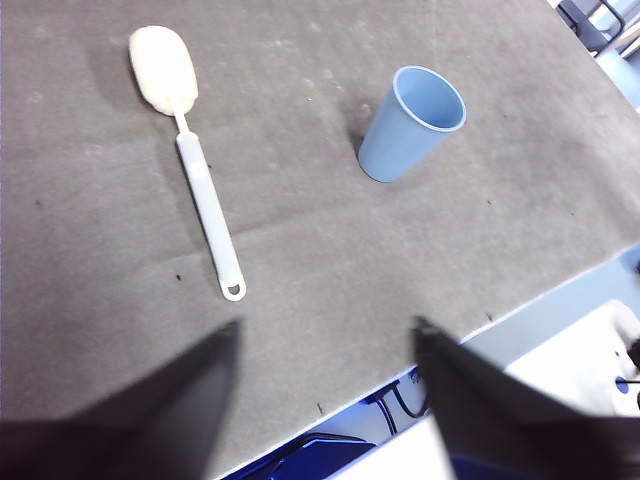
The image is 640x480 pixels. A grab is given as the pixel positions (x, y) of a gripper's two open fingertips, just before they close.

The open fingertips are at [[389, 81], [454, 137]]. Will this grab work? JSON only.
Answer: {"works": true}

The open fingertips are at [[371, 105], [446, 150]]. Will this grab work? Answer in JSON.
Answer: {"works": true}

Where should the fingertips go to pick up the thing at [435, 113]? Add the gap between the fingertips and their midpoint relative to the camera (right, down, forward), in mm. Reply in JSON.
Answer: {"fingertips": [[381, 88], [449, 143]], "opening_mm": 90, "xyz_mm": [91, -129, 467]}

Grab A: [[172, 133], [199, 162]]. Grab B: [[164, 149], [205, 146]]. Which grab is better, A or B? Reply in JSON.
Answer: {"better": "B", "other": "too_narrow"}

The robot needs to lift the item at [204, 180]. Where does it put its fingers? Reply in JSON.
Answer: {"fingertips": [[158, 120], [201, 136]]}

